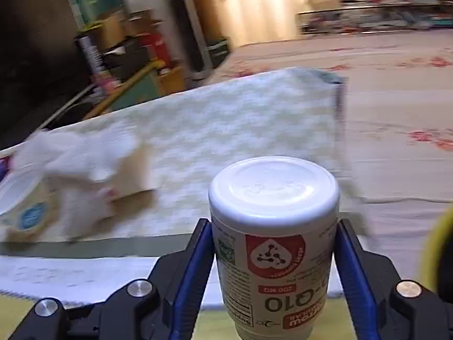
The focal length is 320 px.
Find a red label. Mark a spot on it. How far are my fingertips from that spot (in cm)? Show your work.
Where the fingertips would meet: pixel (275, 237), depth ≈ 12.9 cm
Red label: pixel (271, 258), depth ≈ 10.1 cm
Forward = object depth − fingertip depth = 10.1 − 12.9 = -2.8 cm
Right of the fingertips ≈ -0.1 cm
Down from the fingertips ≈ -0.1 cm
Distance = √(forward² + right² + down²) = √((-2.8)² + (-0.1)² + (-0.1)²) = 2.8 cm
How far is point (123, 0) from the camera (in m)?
2.232
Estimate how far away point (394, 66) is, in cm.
164.5
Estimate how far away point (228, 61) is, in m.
2.346
